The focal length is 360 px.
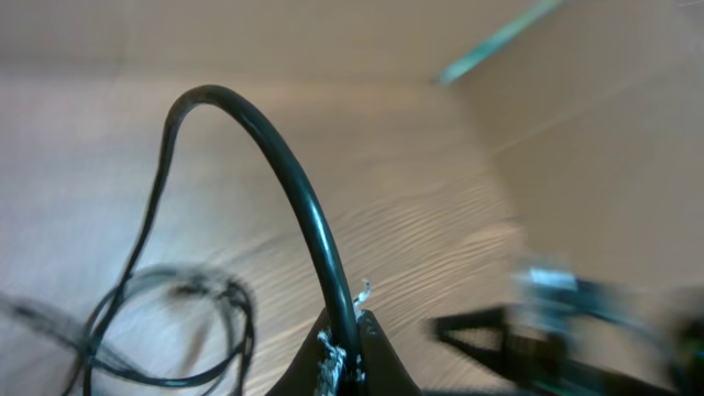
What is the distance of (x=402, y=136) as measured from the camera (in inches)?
28.47

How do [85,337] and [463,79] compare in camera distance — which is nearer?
[85,337]

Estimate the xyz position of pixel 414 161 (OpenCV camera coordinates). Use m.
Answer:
(0.122, -0.076, 0.716)

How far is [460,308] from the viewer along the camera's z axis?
2.108 ft

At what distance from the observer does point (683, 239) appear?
0.640m

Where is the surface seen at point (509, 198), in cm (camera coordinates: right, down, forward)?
(38.0, -0.2, 86.4)

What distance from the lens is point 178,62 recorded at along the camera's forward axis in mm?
476

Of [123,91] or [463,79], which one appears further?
[463,79]

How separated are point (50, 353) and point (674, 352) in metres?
0.478

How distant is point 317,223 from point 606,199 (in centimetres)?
82.3

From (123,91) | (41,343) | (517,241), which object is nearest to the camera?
(41,343)

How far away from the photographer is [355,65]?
67.4 centimetres

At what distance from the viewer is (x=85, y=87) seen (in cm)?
41.1

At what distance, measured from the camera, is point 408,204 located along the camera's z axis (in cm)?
66.2

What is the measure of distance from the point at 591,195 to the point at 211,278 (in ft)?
2.427

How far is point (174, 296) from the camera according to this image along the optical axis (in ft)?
1.272

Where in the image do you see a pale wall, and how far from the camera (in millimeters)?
(595, 131), 713 millimeters

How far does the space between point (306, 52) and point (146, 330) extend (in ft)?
1.467
